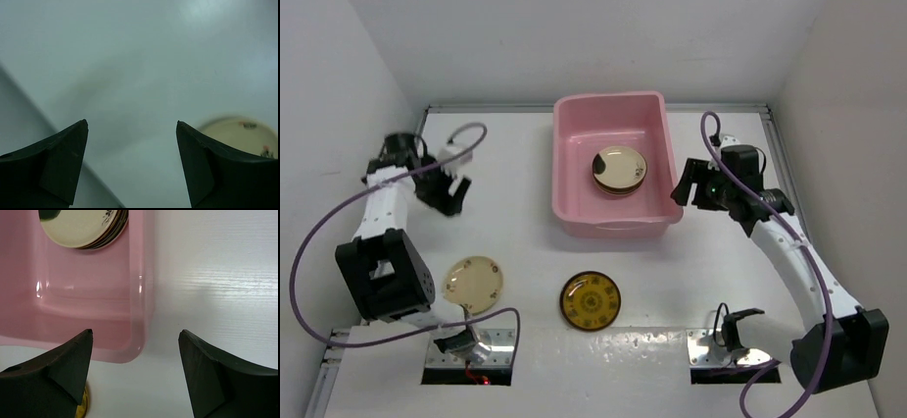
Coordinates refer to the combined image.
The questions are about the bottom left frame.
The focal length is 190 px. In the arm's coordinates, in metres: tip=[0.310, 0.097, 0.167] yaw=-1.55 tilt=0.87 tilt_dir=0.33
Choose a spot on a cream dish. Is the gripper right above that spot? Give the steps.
Cream dish: pixel (81, 214)
Where the gripper would land: (172, 314)
Error right in the image ≈ -0.135 m
Error up in the image ≈ 0.163 m
Image right, in the arm's axes = (cos(yaw), sin(yaw)) = (cos(-1.55), sin(-1.55)) = (0.021, -1.000)
Image up, in the arm's axes = (-sin(yaw), cos(yaw)) = (1.000, 0.021)
Move = error right · image right + error up · image up = -0.135 · (0.021, -1.000) + 0.163 · (1.000, 0.021) = (0.160, 0.138) m
Goal = tip + move = (0.310, 0.097) + (0.160, 0.138) = (0.470, 0.235) m
Length of the move = √(0.160² + 0.138²) = 0.211 m
Lined up (within 0.02 m)? 0.211 ≥ 0.02, so no
